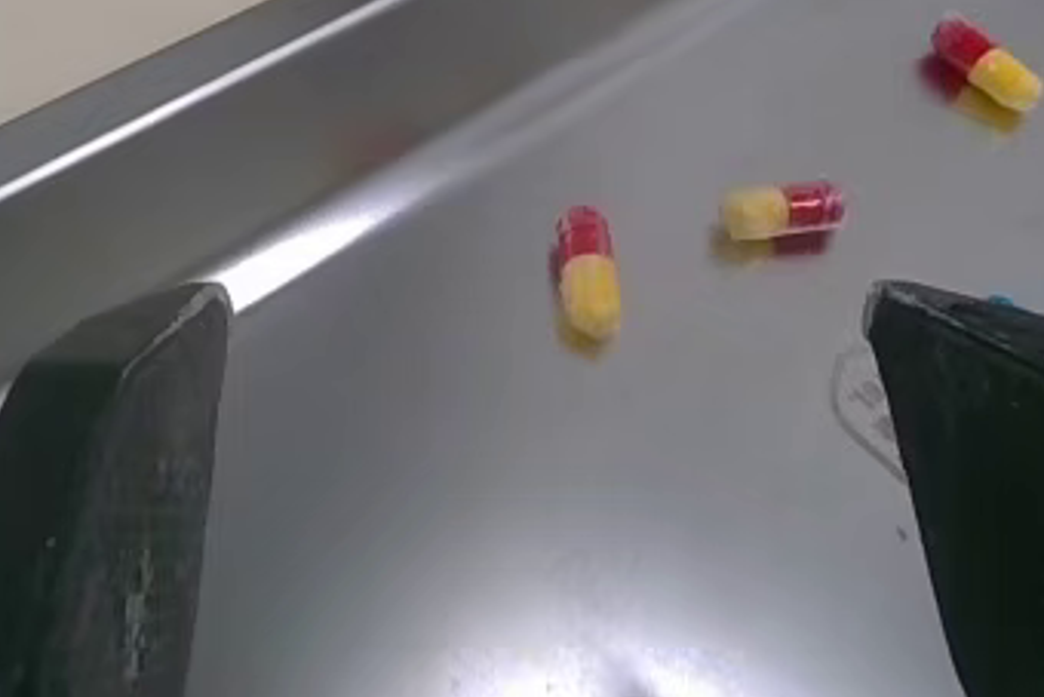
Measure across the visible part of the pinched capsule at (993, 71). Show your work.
Actual size ≈ 2.1 cm
Edge pixels: (938, 24), (1032, 104)
Size in the image = √((1032 − 938)² + (104 − 24)²) = 123 px
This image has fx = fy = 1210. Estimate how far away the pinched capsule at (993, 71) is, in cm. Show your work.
Depth = focal length × actual size ÷ size in the image = 1210 × 2.1 ÷ 123 = 20.7 cm
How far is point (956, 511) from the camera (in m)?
0.09
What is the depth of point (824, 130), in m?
0.20
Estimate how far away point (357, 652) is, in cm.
13.5
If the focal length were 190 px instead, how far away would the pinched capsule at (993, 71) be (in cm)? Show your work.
Depth = focal length × actual size ÷ size in the image = 190 × 2.1 ÷ 123 = 3.2 cm
